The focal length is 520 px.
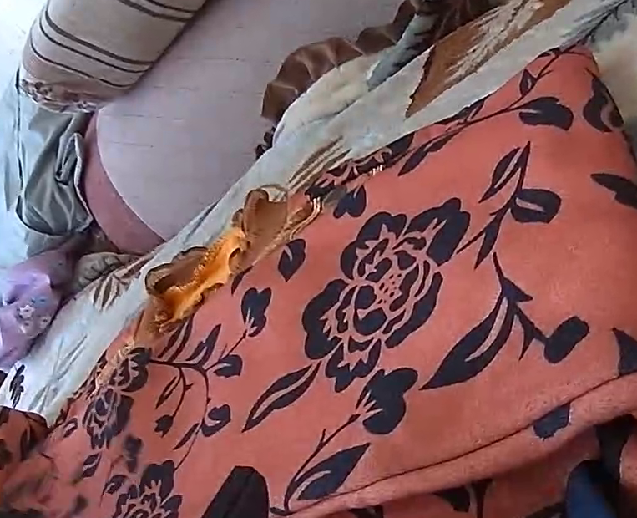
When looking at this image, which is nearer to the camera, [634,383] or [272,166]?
[634,383]

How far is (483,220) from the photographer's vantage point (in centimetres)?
13.7

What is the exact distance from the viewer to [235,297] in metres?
0.223

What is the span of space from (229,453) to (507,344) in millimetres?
106

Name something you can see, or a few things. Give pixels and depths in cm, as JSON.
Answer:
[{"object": "garment", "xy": [404, 328], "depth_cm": 13.7}, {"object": "purple cloth", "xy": [20, 312], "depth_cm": 63.2}, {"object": "grey cloth", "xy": [53, 186], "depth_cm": 64.4}]

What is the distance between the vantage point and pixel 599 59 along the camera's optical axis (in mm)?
192

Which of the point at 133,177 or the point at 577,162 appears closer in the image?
the point at 577,162

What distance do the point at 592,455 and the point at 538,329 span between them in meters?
0.029

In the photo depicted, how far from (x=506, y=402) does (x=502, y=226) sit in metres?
0.052

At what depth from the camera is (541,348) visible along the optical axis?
9.5 centimetres

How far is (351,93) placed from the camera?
41.3 cm

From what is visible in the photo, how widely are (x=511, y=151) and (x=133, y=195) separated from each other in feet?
1.764

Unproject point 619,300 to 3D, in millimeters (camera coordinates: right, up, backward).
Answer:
(59, -7, -88)

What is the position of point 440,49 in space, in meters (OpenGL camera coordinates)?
(0.081, 0.153, -0.341)

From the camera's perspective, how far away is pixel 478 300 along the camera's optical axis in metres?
0.120

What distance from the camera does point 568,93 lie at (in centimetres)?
14.3

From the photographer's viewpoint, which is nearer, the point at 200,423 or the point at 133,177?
the point at 200,423

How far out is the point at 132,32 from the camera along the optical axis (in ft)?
1.520
